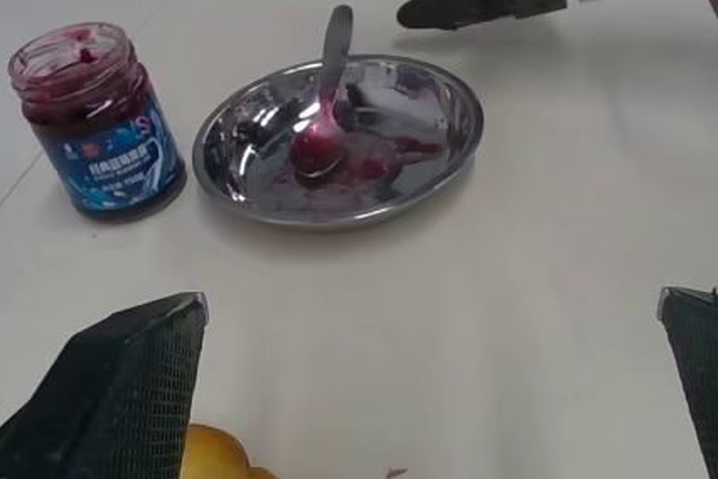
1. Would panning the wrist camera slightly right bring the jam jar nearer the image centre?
no
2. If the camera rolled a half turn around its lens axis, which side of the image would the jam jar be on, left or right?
right
